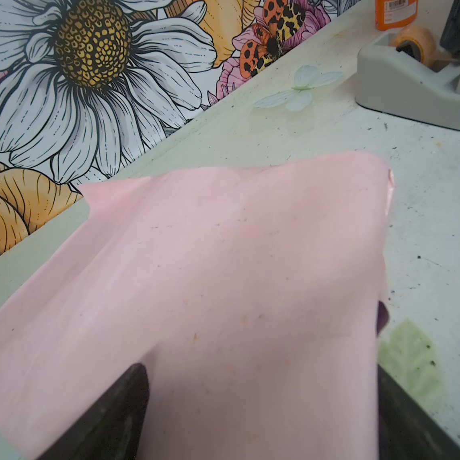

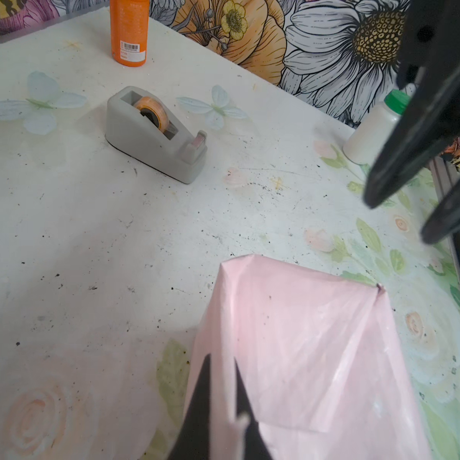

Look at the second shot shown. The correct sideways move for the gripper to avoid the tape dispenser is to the right.
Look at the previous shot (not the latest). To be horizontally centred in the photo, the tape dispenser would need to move left.
